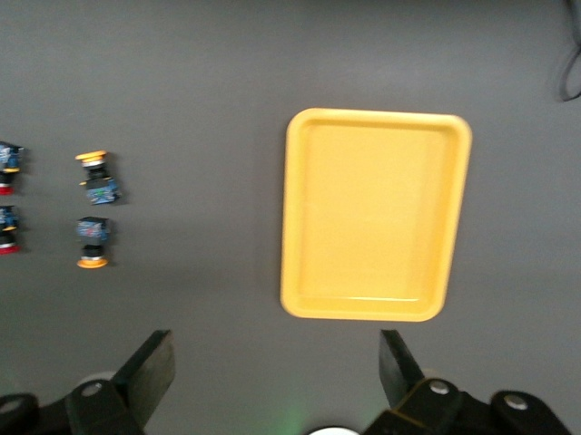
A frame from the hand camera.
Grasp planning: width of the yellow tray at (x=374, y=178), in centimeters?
26.6cm
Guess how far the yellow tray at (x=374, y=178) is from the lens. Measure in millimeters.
546mm
